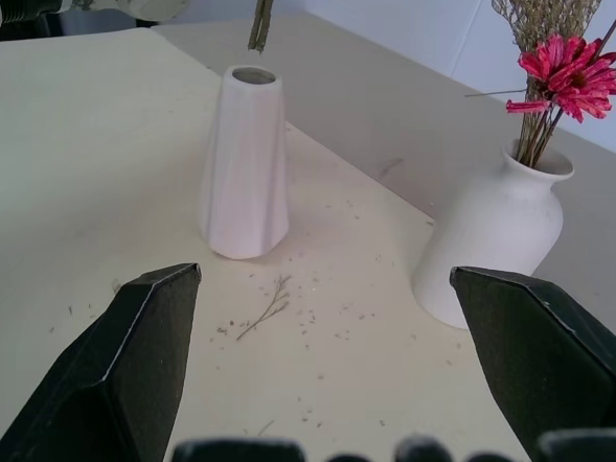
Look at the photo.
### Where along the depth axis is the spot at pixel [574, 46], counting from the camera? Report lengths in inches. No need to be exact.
10 in

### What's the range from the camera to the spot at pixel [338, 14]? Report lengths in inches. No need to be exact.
35 in

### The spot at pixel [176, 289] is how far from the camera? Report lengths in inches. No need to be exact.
3 in

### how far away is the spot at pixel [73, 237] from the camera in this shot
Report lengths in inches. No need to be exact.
13 in

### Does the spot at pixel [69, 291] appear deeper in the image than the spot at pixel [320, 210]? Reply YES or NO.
NO

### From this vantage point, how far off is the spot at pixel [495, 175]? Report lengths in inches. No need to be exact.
11 in

